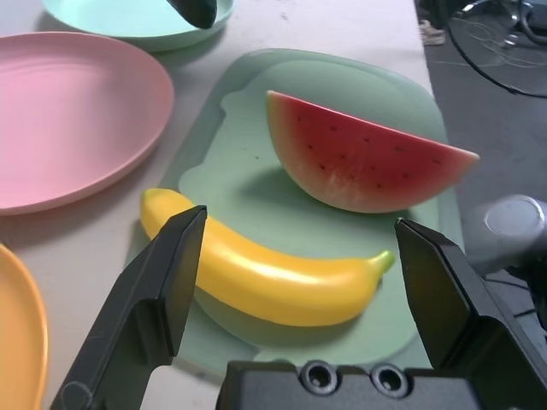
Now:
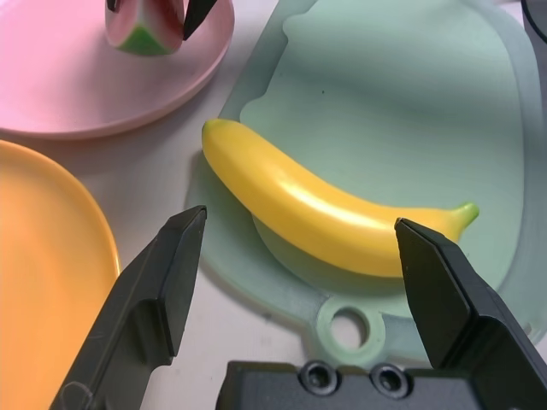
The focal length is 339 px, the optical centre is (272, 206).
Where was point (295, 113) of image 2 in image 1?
[230, 178]
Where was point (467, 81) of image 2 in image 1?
hidden
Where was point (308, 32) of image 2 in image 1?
[243, 106]
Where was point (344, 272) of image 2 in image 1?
[275, 326]
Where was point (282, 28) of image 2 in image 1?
[220, 104]
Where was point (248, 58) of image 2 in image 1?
[188, 132]
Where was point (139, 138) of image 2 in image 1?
[81, 210]
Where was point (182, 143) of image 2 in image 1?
[123, 212]
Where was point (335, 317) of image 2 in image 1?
hidden
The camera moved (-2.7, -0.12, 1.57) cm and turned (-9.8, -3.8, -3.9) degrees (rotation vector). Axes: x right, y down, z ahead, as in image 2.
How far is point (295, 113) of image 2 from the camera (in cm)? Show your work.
Match in image 1: (230, 178)
Lens distortion: small
Corrected for the turn = (230, 178) rotated by (9.8, 3.8, 3.9) degrees = (256, 116)
Parallax in x = 256 - 295 = -39 px
Pixels from centre = 256 - 272 = -16 px
Depth = (focal length * move right - pixels from centre * move ahead) / parallax = (339 * (-2.7) - (-16) * 1.57) / (-39) = (-915.3 - (-25.12)) / (-39) = -890.18 / (-39) = 22.8 cm
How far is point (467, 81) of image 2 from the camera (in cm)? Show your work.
Match in image 1: hidden, so can't triangulate
Depth by eye ~ 25.1 cm
